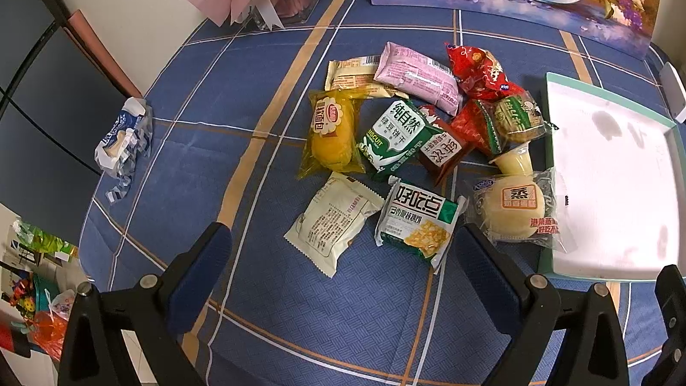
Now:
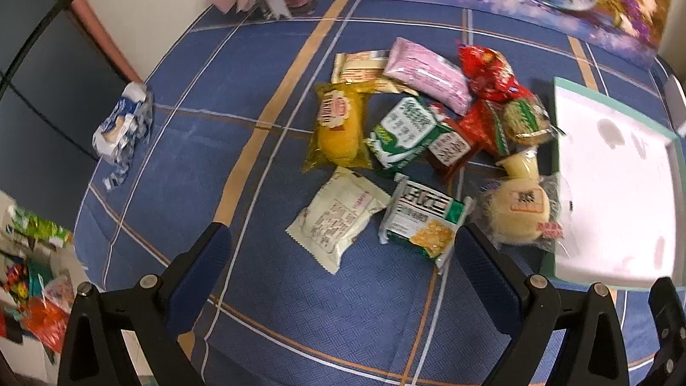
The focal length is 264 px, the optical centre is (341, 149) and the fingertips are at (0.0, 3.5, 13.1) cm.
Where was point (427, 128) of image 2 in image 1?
[418, 130]
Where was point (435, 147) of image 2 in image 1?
[427, 149]
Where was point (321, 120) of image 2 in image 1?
[314, 127]
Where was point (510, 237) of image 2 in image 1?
[504, 235]
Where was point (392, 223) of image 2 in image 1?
[386, 226]
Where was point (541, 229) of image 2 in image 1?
[535, 225]
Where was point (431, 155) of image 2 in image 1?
[423, 156]
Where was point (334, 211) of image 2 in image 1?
[329, 215]
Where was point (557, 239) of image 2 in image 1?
[553, 234]
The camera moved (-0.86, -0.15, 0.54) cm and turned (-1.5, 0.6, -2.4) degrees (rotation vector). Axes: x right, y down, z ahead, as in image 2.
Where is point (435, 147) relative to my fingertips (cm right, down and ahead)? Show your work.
Match in image 1: (427, 149)
Lens distortion: too large to triangulate
Depth by eye: about 22.8 cm
Right of the camera: about 8.5 cm
Down from the camera: about -0.2 cm
From the fingertips = (right, down, depth) - fingertips = (8.5, -0.2, 22.8) - (0.0, 3.5, 13.1) = (8.5, -3.7, 9.7) cm
If I closed now, would that point be between the fingertips? no
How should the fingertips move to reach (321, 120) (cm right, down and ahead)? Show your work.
Match in image 1: (314, 127)
Lens distortion: small
Corrected for the turn = (314, 127) rotated by (1.5, -0.6, 2.4) degrees = (312, 119)
Disparity in x = 312 - 321 = -9 px, too small to triangulate
Depth by eye: about 24.8 cm
Right of the camera = (x - centre x) * depth / focal length = (321 - 341) * 24.8 / 264 = -1.9 cm
Down from the camera = (y - centre y) * depth / focal length = (120 - 149) * 24.8 / 264 = -2.7 cm
From the fingertips = (right, down, depth) - fingertips = (-1.9, -2.7, 24.8) - (0.0, 3.5, 13.1) = (-1.9, -6.2, 11.7) cm
If I closed now, would that point be between the fingertips? no
